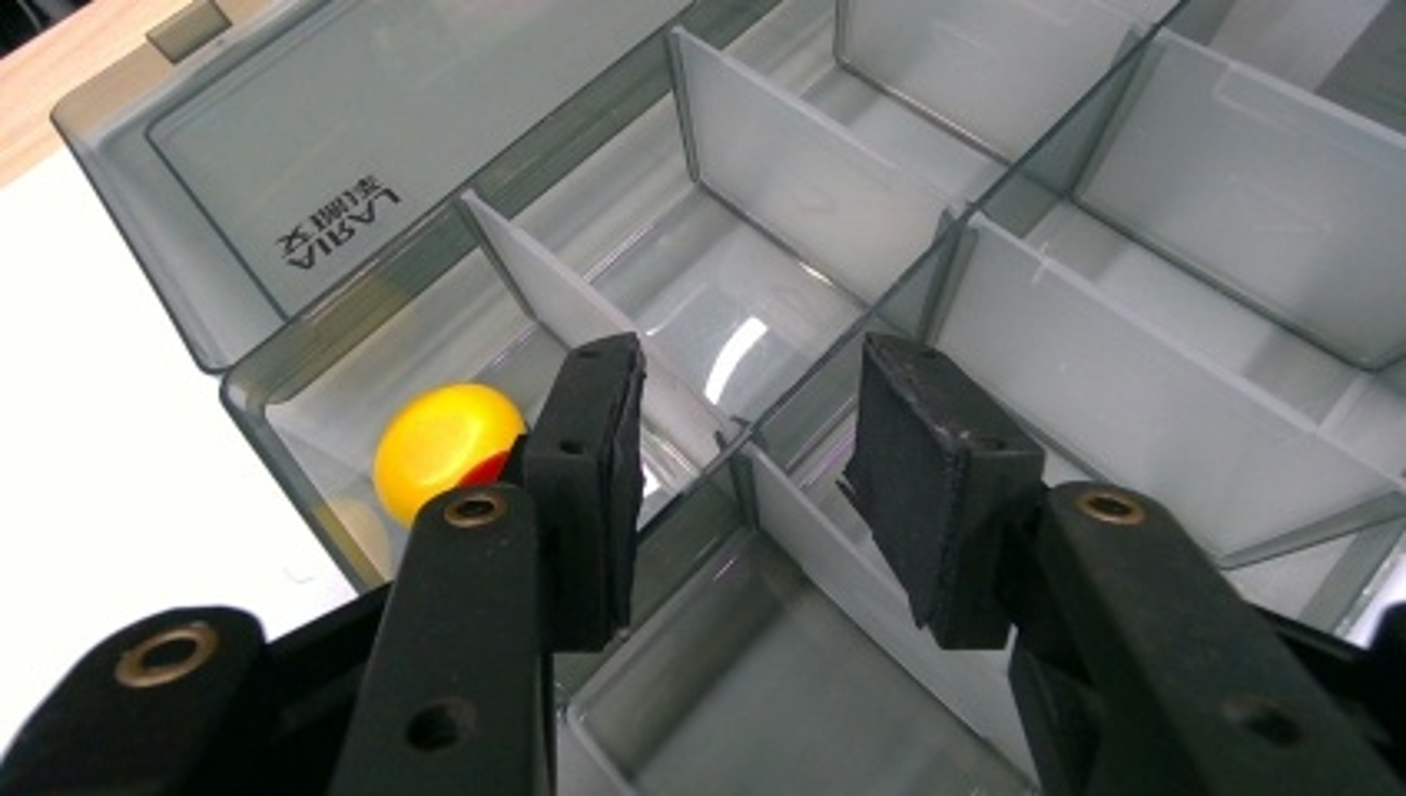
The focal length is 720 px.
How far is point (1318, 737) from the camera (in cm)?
3.9
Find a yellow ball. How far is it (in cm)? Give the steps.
Position in the image: (436, 446)
Edges: (377, 480), (514, 407)
Size in the image = √((514 − 377)² + (480 − 407)²) = 155 px
True size ≈ 2.7 cm
Distance = focal length × true size / size in the image = 720 × 2.7 / 155 = 12.5 cm
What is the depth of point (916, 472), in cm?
7.2
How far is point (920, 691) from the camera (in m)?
0.12
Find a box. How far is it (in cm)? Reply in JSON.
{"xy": [1062, 356], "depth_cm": 11.3}
